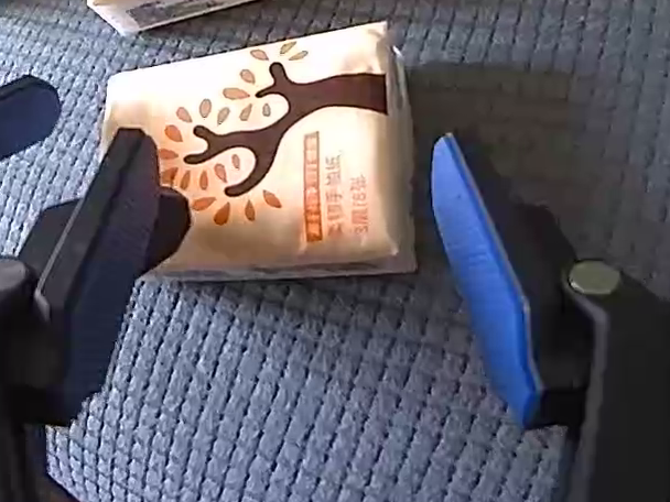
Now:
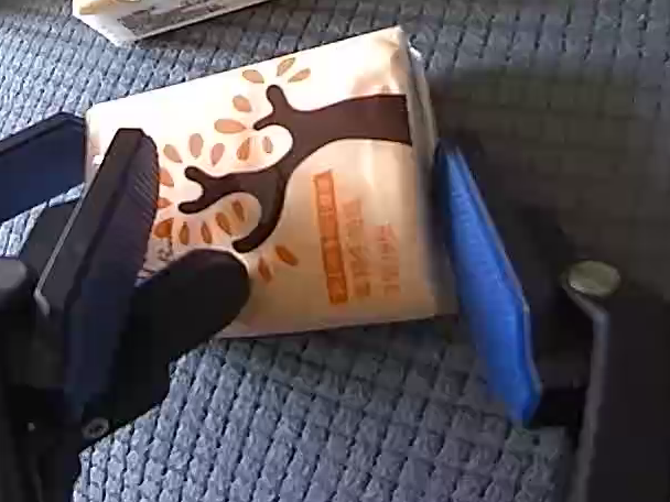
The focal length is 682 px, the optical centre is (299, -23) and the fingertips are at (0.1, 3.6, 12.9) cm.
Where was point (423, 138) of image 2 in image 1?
[399, 113]
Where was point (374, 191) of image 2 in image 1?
[352, 148]
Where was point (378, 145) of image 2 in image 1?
[360, 112]
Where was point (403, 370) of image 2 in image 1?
[373, 313]
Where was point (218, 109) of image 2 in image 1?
[227, 80]
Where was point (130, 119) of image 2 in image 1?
[142, 94]
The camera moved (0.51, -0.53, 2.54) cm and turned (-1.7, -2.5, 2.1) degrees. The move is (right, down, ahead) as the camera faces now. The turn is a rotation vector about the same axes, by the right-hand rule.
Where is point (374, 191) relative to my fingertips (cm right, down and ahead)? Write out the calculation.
Match in image 1: (352, 148)
Lens distortion: small
Corrected for the turn = (352, 148) rotated by (1.7, 2.5, -2.1) degrees = (387, 125)
Parallax in y = 125 − 191 = -66 px
Pixels from centre = 125 − (-23) = 148 px
Depth = (focal length × move down − pixels from centre × move ahead) / parallax = (682 × (-0.53) − 148 × 2.54) / (-66) = (-361.46 − 375.92) / (-66) = -737.38 / (-66) = 11.2 cm
Right of the camera = (x − centre x) × depth / focal length = (374 − 299) × 11.2 / 682 = 1.2 cm
Down from the camera = (y − centre y) × depth / focal length = (191 − (-23)) × 11.2 / 682 = 3.5 cm
Offset = (right, down, depth) − fingertips = (1.2, 3.5, 11.2) − (0.1, 3.6, 12.9) = (1.1, -0.1, -1.7) cm
If I closed now, would that point be between the fingertips? yes
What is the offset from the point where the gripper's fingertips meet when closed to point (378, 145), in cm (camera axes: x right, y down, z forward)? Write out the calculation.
Match in image 1: (360, 112)
Lens distortion: small
Corrected for the turn = (360, 112) rotated by (1.7, 2.5, -2.1) degrees = (394, 89)
Parallax in y = 89 − 145 = -56 px
Pixels from centre = 89 − (-23) = 112 px
Depth = (focal length × move down − pixels from centre × move ahead) / parallax = (682 × (-0.53) − 112 × 2.54) / (-56) = (-361.46 − 284.48) / (-56) = -645.94 / (-56) = 11.5 cm
Right of the camera = (x − centre x) × depth / focal length = (378 − 299) × 11.5 / 682 = 1.3 cm
Down from the camera = (y − centre y) × depth / focal length = (145 − (-23)) × 11.5 / 682 = 2.8 cm
Offset = (right, down, depth) − fingertips = (1.3, 2.8, 11.5) − (0.1, 3.6, 12.9) = (1.2, -0.8, -1.4) cm
If I closed now, would that point be between the fingertips? maybe
